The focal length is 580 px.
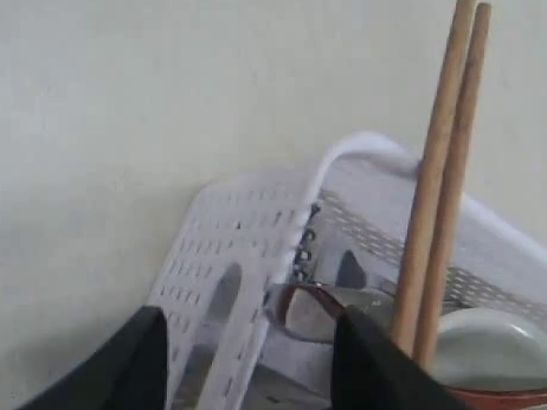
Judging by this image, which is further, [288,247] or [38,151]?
[38,151]

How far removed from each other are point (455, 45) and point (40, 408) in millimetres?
157

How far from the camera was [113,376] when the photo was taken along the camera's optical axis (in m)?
0.085

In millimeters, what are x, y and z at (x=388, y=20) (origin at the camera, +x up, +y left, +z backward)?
(96, -60, -309)

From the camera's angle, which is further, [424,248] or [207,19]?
[207,19]

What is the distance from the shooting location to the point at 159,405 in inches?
4.29

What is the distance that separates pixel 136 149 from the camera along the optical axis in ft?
0.746

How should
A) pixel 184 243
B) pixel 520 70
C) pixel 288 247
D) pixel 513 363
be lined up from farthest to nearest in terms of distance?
pixel 520 70 > pixel 513 363 > pixel 184 243 > pixel 288 247

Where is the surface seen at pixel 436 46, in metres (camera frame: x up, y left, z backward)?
(0.087, -0.089, -0.329)

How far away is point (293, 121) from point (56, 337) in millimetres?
139

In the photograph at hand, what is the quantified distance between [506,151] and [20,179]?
0.282m

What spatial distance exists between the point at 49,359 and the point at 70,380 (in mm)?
136

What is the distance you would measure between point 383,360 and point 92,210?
5.91 inches

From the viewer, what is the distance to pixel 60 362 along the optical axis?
8.20 inches

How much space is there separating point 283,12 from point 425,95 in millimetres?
98

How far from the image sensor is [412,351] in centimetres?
16.7

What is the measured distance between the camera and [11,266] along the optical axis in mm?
199

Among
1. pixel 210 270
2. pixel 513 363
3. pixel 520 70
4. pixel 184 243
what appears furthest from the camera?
pixel 520 70

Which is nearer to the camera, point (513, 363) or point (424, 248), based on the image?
point (424, 248)

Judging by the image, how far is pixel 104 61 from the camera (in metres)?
0.221

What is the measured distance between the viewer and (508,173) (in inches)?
14.35

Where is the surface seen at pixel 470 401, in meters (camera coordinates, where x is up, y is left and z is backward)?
(-0.089, -0.089, -0.274)

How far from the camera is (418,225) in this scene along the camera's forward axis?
170 millimetres
